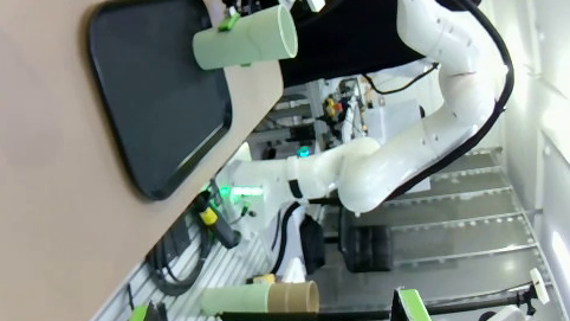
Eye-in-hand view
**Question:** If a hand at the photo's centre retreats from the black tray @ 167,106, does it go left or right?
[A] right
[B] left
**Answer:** [A]

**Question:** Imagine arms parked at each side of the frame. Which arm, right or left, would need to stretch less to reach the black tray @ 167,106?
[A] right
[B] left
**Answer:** [B]

